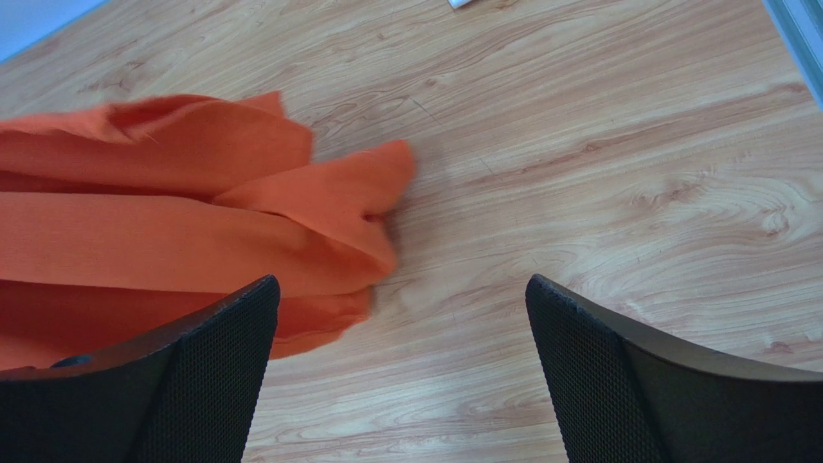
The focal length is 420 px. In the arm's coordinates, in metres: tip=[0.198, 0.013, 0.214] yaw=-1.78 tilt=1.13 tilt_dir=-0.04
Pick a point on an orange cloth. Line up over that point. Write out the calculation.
Orange cloth: pixel (135, 222)
Where the gripper would land: (490, 303)
Gap right in the picture ≈ -0.153 m
Gap up in the picture ≈ 0.035 m
Picture right, in the arm's axes = (cos(yaw), sin(yaw)) = (cos(-1.78), sin(-1.78)) = (-0.208, -0.978)
Picture up, in the arm's axes = (-sin(yaw), cos(yaw)) = (0.978, -0.208)
Move = gap right · picture right + gap up · picture up = -0.153 · (-0.208, -0.978) + 0.035 · (0.978, -0.208) = (0.066, 0.142) m
Target = tip + move = (0.198, 0.013) + (0.066, 0.142) = (0.264, 0.155) m
Length of the move = √(0.066² + 0.142²) = 0.157 m
Lined up already (within 0.02 m)? 0.157 ≥ 0.02, so no
